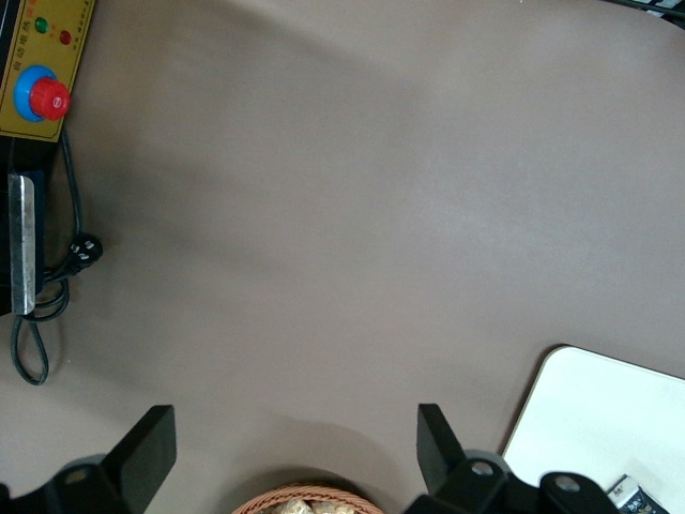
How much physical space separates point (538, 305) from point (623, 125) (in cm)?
23.9

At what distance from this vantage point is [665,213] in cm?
51.2

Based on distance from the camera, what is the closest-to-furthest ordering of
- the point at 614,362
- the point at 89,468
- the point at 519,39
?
the point at 89,468
the point at 519,39
the point at 614,362

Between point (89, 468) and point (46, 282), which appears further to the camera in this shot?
point (46, 282)

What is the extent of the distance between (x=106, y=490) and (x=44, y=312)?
585 mm

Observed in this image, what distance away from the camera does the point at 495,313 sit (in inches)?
21.10

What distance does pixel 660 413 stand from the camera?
54.6 cm

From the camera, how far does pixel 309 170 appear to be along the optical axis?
0.514 meters

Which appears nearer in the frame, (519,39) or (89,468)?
(89,468)

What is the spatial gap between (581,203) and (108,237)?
23.68 inches

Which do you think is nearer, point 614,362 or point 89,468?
point 89,468

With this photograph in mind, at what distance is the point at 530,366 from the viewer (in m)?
0.545

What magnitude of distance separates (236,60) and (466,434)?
56.6 centimetres

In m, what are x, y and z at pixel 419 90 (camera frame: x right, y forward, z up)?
(0.088, 0.495, 0.206)

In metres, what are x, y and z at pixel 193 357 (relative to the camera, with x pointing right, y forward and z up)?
(-0.206, 0.559, -0.128)

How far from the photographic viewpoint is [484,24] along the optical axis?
48.1 centimetres

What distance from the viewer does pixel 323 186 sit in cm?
51.7

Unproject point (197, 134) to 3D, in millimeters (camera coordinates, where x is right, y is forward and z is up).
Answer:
(-182, 510, 158)

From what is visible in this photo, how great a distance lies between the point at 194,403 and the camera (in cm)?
57.0

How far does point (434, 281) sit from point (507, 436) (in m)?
0.244

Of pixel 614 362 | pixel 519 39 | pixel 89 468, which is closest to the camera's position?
pixel 89 468

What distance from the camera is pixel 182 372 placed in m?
0.563

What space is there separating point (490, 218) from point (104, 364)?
1.808ft
